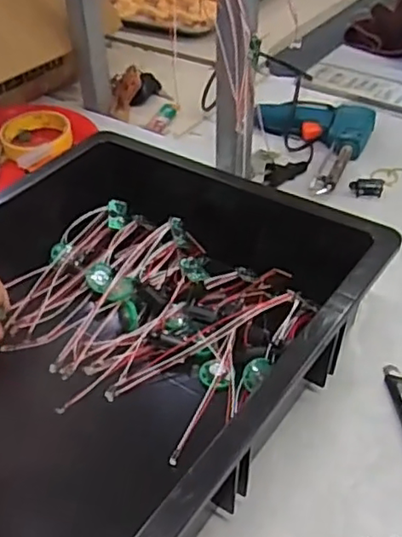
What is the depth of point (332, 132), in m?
0.697
